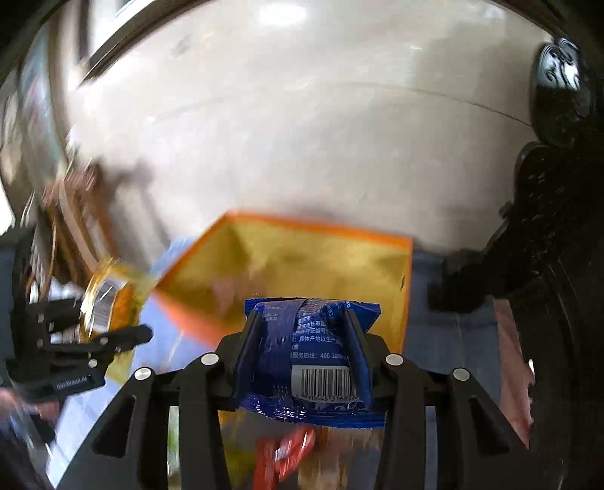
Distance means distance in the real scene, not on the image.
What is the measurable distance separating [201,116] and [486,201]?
1.755ft

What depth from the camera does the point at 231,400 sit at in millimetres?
61

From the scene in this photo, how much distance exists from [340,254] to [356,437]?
0.991ft

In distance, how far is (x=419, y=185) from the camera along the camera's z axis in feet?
1.113

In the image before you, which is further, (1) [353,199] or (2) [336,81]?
(1) [353,199]

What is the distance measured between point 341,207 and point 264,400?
36.2 centimetres

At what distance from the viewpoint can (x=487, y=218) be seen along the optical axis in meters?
0.326

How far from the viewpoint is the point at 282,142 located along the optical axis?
354 mm

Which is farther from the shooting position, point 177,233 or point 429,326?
point 177,233

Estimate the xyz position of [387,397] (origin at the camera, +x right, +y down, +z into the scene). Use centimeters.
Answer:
(2.7, 4.6, 6.1)

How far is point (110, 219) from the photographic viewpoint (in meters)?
0.633

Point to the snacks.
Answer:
(287, 456)

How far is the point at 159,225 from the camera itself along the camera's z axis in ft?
1.880

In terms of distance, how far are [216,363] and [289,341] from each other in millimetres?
39

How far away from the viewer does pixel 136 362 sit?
0.304 m

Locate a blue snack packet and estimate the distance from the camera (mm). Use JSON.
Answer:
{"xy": [310, 362], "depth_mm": 92}

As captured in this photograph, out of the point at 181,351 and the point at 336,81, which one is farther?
the point at 181,351

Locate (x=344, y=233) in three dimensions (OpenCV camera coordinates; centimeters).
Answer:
(6.6, -3.4, 38.3)

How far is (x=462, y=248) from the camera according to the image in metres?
0.379
